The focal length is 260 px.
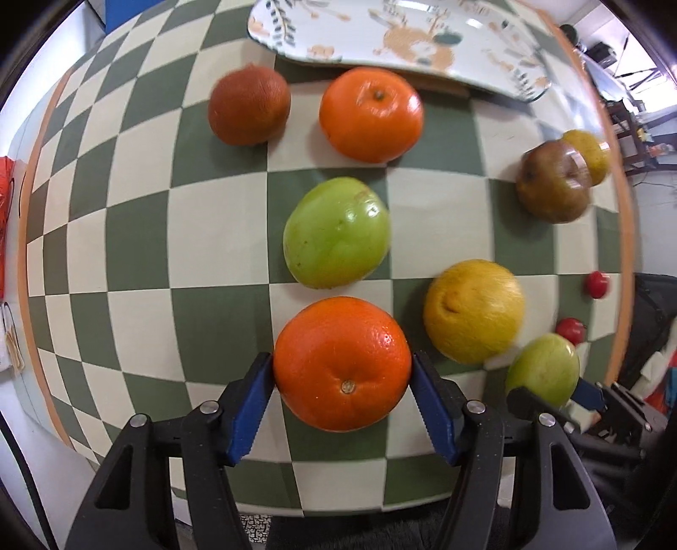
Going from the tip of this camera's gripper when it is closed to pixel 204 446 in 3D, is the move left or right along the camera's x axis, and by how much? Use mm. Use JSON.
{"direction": "left", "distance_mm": 35}

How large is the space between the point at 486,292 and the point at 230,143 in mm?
192

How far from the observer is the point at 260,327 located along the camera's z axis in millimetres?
187

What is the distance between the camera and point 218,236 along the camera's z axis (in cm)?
18.0

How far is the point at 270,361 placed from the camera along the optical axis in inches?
4.16

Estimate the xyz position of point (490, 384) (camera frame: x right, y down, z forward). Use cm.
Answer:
(13.9, 9.0, 20.0)

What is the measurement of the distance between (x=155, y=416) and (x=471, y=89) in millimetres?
454

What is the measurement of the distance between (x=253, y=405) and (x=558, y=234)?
286 millimetres

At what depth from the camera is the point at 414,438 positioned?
0.202 meters

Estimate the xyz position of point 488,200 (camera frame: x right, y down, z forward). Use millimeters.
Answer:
(124, -73, 183)

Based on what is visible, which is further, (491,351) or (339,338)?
(491,351)

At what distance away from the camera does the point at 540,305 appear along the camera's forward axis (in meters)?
0.194

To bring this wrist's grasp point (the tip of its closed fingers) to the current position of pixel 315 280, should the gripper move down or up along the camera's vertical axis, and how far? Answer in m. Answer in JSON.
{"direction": "up", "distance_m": 0.039}

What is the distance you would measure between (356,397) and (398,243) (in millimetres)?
123

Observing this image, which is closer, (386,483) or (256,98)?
(256,98)

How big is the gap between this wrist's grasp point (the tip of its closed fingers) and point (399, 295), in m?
0.078

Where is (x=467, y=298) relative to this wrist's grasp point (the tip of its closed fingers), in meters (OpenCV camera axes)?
(0.076, -0.028, 0.012)

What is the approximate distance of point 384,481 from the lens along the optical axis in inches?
8.16

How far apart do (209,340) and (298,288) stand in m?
0.086

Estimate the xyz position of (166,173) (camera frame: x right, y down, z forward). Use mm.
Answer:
(-151, -99, 172)

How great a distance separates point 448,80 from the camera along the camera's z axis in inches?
6.60

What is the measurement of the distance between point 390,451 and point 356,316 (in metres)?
0.177

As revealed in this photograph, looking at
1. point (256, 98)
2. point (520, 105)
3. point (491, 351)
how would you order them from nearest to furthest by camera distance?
point (256, 98) < point (491, 351) < point (520, 105)

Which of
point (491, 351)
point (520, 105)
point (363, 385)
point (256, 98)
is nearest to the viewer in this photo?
point (363, 385)

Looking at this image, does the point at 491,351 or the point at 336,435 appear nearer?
the point at 491,351

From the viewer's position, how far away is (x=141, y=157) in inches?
6.63

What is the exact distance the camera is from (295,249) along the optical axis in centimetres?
14.5
